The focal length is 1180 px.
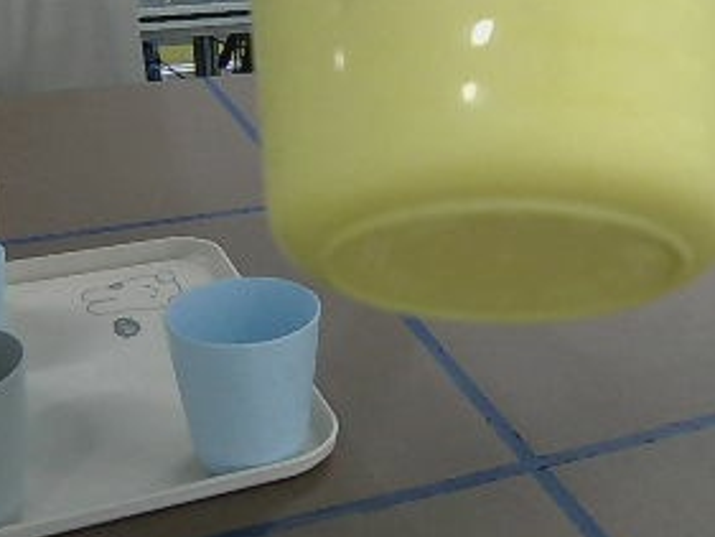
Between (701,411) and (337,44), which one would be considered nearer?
(337,44)

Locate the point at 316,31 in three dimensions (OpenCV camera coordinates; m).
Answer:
(-0.005, -0.032, 0.159)

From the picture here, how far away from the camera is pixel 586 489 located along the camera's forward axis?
594 mm

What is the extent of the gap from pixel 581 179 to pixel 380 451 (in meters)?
0.50

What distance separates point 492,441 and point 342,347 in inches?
5.42

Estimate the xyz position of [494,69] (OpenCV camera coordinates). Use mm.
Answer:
(17, -25, 147)

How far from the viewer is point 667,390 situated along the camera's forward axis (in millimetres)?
680

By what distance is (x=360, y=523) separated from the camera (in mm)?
576

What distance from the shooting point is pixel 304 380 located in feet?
1.97

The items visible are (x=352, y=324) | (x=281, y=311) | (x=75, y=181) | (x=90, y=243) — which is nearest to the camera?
(x=281, y=311)

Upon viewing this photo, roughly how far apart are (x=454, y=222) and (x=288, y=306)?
1.506 feet

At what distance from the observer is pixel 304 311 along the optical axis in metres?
0.61

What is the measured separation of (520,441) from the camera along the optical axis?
0.64 m

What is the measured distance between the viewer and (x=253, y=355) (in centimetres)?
56.9

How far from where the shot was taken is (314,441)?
0.64 meters

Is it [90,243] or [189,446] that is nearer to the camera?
[189,446]

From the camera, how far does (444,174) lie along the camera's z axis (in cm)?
15.1

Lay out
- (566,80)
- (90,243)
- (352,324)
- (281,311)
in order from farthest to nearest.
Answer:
(90,243) → (352,324) → (281,311) → (566,80)

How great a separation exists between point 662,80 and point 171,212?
2.700 feet

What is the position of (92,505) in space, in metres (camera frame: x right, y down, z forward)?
(-0.126, 0.113, 0.584)

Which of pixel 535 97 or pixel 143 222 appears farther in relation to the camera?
pixel 143 222

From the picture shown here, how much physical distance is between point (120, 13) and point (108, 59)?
0.245ft

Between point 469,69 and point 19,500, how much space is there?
0.49 m
